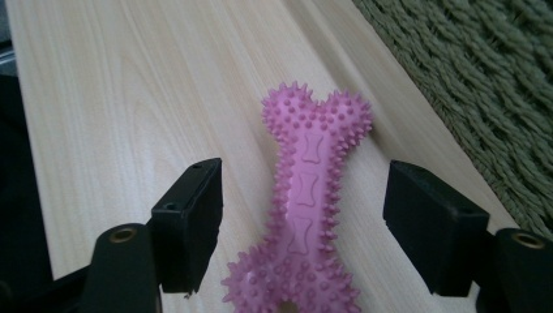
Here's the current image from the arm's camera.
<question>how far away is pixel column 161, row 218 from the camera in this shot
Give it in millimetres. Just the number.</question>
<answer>67</answer>
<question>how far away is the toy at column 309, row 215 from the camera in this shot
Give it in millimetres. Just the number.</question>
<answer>126</answer>
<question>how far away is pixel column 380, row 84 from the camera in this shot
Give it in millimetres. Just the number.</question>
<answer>179</answer>
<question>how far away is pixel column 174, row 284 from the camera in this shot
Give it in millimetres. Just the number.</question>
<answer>71</answer>
